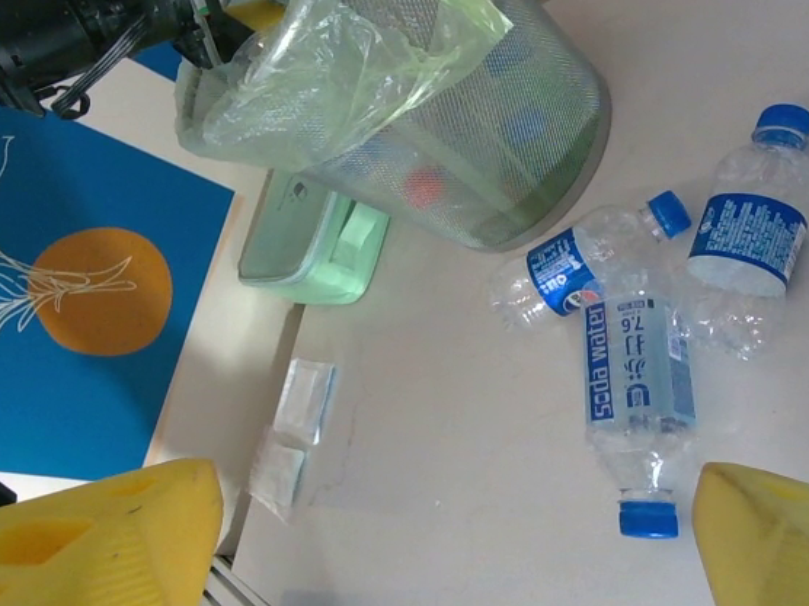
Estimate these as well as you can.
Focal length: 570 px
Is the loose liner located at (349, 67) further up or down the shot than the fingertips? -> The loose liner located at (349, 67) is further up in the shot.
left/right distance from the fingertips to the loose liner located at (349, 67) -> Roughly 2.4 inches left.
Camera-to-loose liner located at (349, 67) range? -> Somewhere near 12.9 inches.
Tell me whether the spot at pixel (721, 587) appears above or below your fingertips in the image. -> The spot at pixel (721, 587) appears below the fingertips in the image.
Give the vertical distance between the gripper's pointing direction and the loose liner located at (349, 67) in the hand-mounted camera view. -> Looks like 1.4 inches up.
